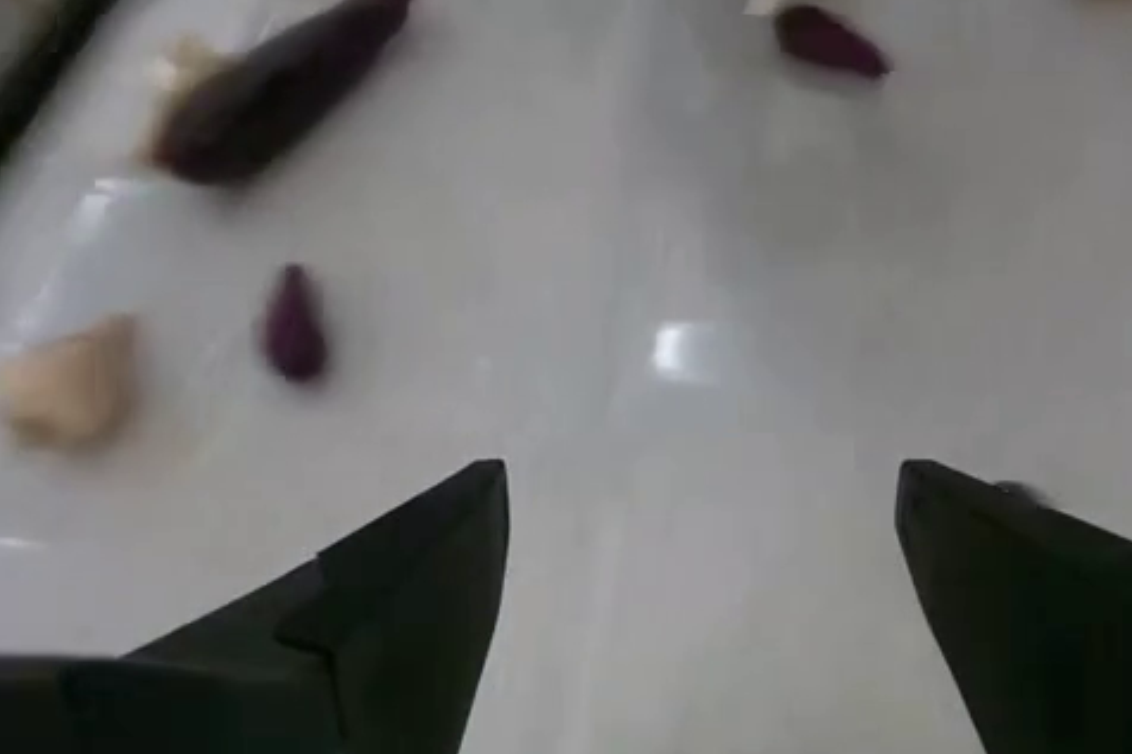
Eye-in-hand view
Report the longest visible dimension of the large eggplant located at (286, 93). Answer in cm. 14.3
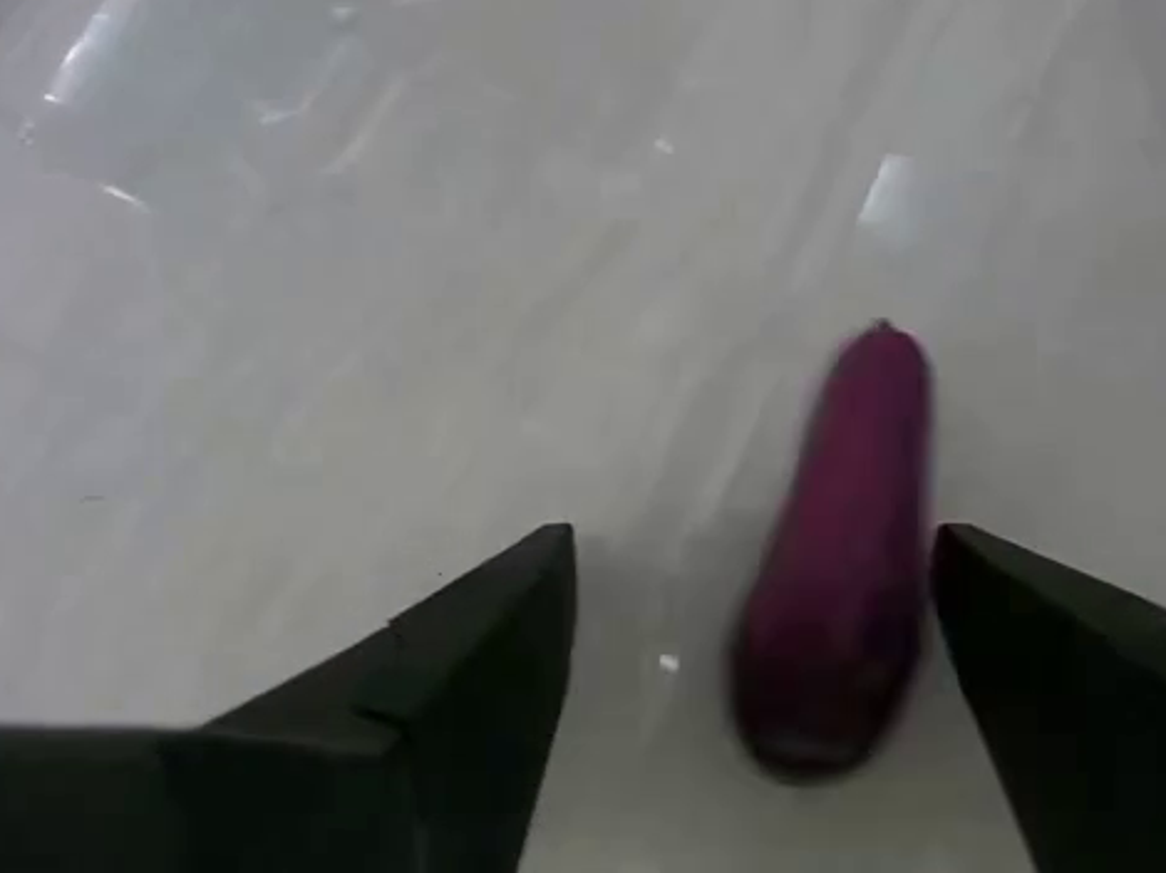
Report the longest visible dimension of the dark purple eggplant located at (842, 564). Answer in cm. 5.9
